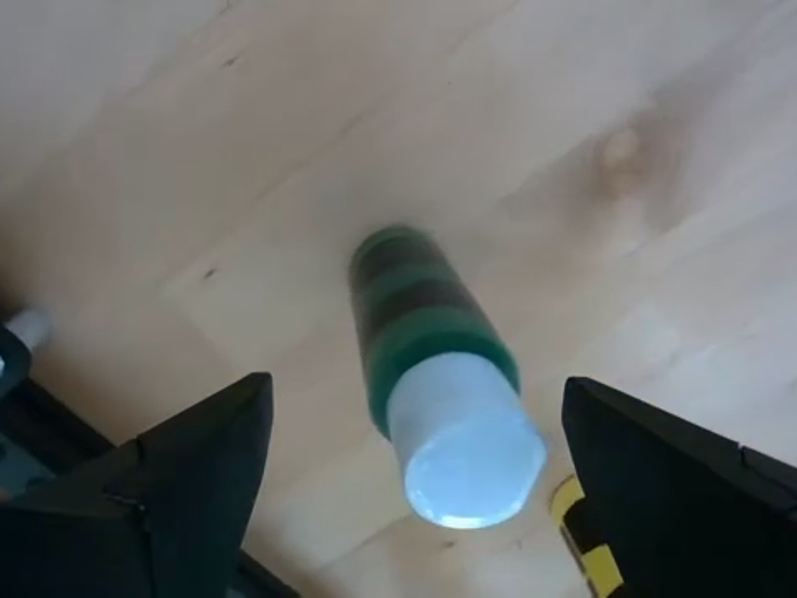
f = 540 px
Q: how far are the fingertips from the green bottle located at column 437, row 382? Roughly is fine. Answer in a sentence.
The Euclidean distance from the gripper fingertips to the green bottle located at column 437, row 382 is 0.01 m.
